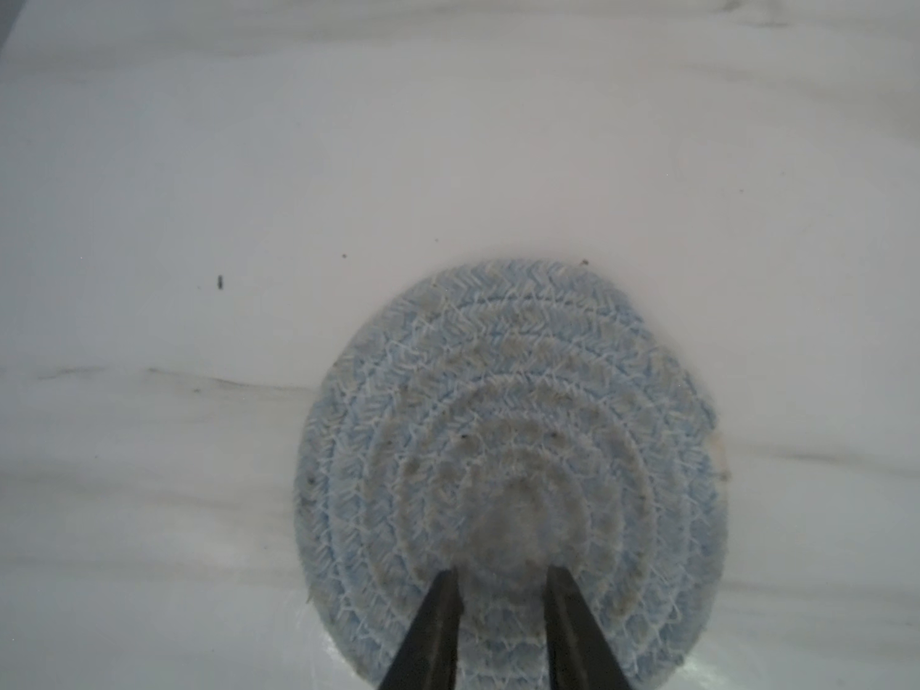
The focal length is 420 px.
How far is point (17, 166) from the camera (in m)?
0.104
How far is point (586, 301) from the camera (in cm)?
9.9
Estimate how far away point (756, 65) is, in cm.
9.8
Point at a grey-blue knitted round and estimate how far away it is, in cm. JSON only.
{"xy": [509, 409], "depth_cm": 10.0}
